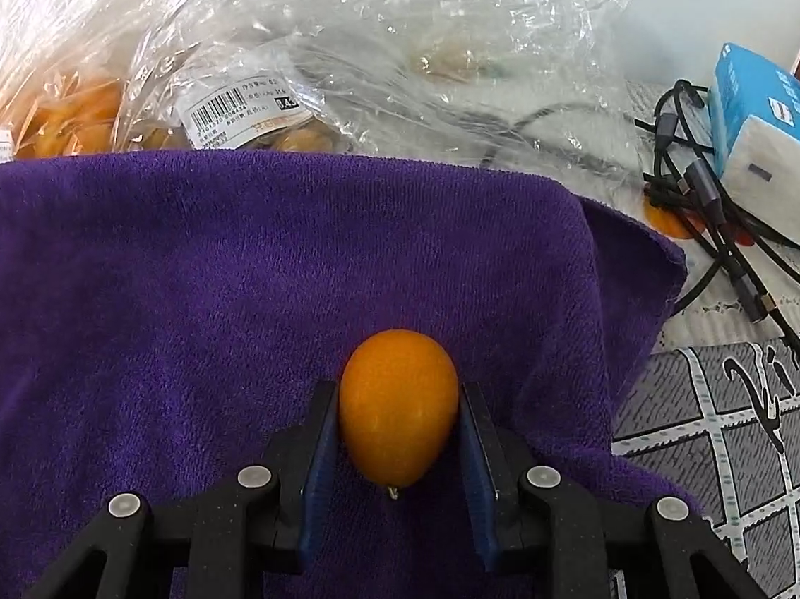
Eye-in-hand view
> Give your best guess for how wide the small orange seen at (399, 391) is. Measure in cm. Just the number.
3.0
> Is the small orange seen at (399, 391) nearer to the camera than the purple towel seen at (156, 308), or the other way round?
small orange
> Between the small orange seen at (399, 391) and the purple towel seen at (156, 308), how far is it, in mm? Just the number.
100
